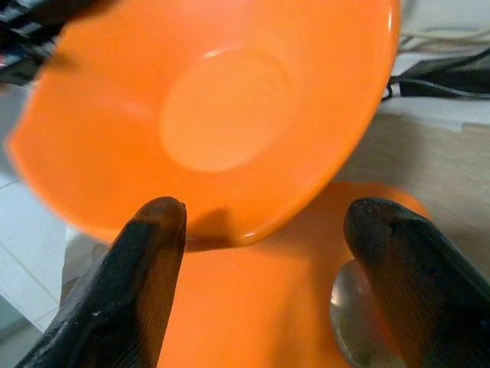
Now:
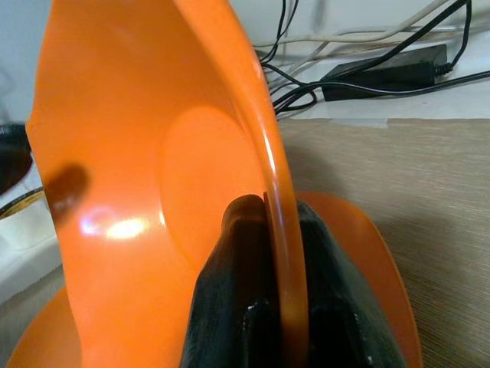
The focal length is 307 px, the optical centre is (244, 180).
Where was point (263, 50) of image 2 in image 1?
hidden
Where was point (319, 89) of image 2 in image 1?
[397, 84]
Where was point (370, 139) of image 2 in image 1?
[440, 140]
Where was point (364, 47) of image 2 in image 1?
[452, 44]
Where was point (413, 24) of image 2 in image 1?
out of view
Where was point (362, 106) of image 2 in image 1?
[439, 105]
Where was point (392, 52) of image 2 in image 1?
[481, 54]
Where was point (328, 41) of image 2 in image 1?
[413, 36]
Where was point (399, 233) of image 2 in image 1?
[452, 228]
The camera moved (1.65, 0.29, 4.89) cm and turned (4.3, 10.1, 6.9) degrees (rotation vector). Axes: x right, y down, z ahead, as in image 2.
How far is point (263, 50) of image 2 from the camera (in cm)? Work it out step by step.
Match in image 1: hidden, so can't triangulate
Depth by eye ≈ 50.8 cm
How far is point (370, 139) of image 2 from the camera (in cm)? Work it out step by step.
Match in image 1: (440, 140)
Lens distortion: small
Without the rotation = (440, 140) rotated by (-4.3, -10.1, -6.9) degrees = (366, 148)
Parallax in y = 148 - 139 = 9 px, too small to triangulate
Depth by eye ≈ 28.0 cm
